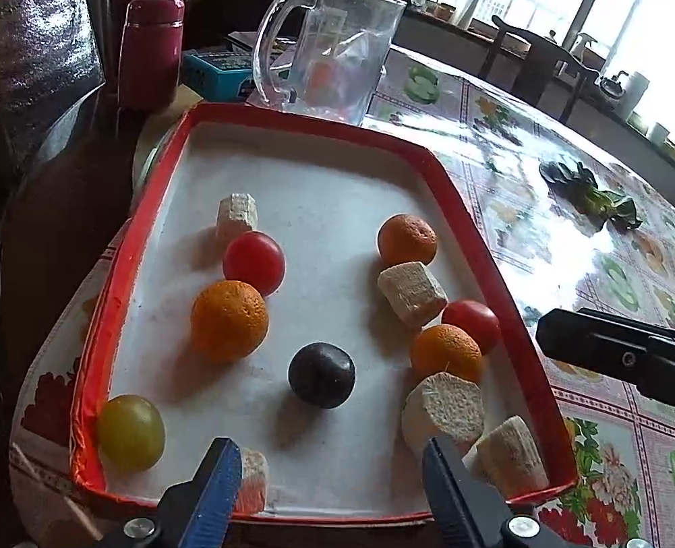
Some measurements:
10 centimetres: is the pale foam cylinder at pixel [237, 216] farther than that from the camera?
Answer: yep
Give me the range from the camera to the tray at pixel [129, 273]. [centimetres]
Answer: 17.5 centimetres
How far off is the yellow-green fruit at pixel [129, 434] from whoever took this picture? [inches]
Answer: 4.8 inches
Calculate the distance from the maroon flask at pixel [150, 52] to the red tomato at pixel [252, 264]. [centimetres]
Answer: 33.7 centimetres
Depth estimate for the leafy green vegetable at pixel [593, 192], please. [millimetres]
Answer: 471 millimetres
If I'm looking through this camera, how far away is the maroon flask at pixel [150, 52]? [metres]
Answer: 0.369 metres
